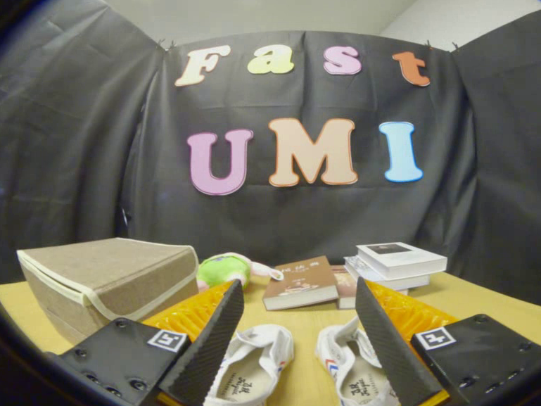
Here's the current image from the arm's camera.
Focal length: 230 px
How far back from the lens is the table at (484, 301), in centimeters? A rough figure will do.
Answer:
30
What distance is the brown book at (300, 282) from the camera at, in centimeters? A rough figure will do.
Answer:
51
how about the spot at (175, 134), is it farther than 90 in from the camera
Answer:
no
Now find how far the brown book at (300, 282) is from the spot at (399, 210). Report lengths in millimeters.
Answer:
620
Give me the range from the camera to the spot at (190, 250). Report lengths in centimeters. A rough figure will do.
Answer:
40
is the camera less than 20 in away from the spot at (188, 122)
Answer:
no
